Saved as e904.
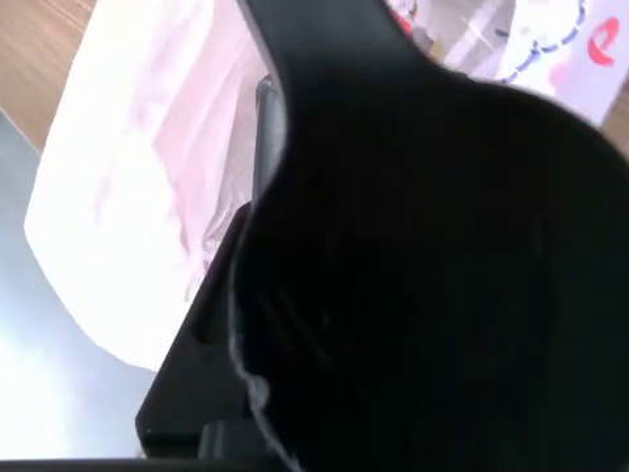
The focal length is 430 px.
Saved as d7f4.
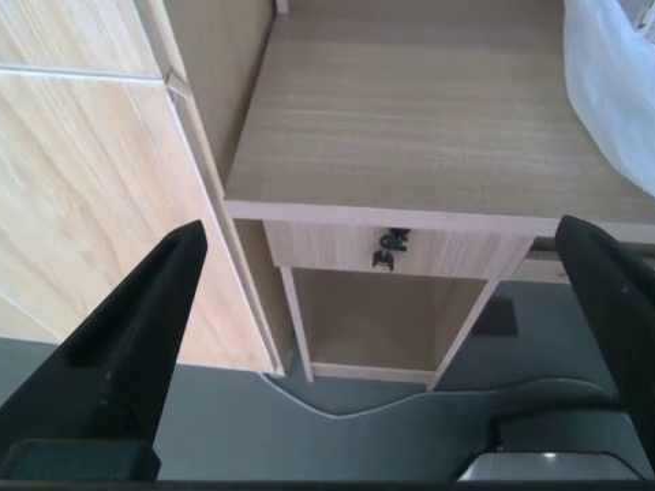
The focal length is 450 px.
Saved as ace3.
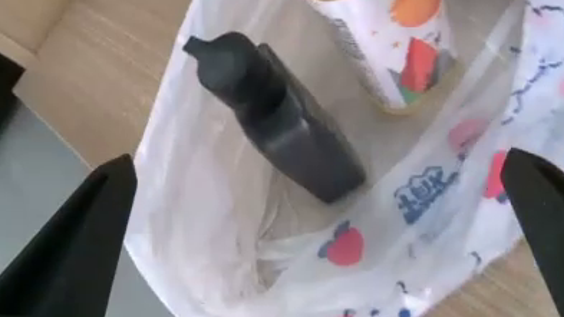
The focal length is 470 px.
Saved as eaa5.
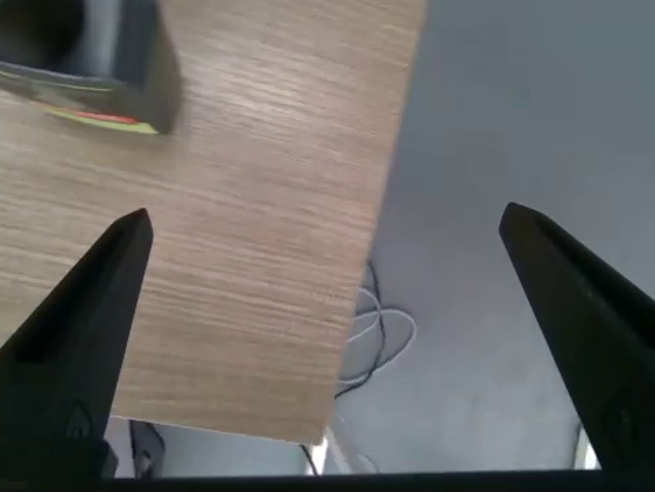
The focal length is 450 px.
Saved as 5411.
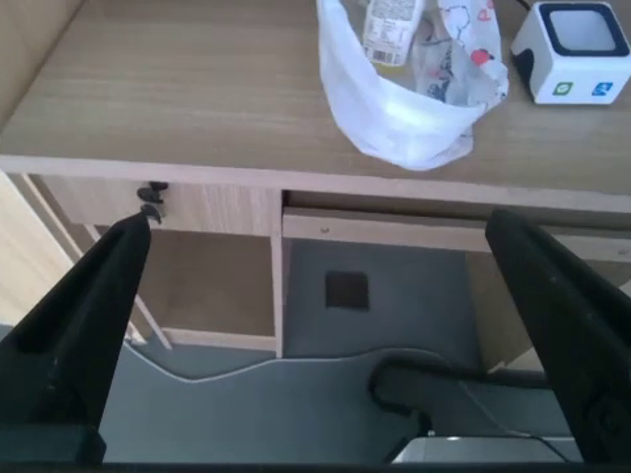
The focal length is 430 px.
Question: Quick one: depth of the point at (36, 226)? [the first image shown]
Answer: 20.1 centimeters

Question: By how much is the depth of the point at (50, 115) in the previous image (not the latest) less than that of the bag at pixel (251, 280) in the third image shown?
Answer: 10.4 centimeters

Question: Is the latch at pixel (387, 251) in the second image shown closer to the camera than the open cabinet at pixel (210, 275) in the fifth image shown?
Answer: yes

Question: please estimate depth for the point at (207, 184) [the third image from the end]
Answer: 31.1 centimeters

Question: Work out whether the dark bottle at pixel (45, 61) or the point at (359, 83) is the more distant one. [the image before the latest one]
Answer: the point at (359, 83)

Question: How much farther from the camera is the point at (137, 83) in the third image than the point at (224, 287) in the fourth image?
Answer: 23.9 centimeters

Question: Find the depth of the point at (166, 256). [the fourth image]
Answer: 21.6 centimeters

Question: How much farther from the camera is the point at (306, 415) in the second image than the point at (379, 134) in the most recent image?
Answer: 58.4 centimeters

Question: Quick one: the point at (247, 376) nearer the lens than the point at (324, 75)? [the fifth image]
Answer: no

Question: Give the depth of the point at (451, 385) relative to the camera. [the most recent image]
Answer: 105.3 centimeters

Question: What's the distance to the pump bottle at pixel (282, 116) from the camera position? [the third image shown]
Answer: 24.5 centimeters

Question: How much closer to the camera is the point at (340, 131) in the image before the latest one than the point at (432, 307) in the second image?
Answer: 75.8 centimeters

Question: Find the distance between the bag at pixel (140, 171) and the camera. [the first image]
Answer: 23.8 centimeters

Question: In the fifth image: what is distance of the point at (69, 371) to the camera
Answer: 7.7 centimeters

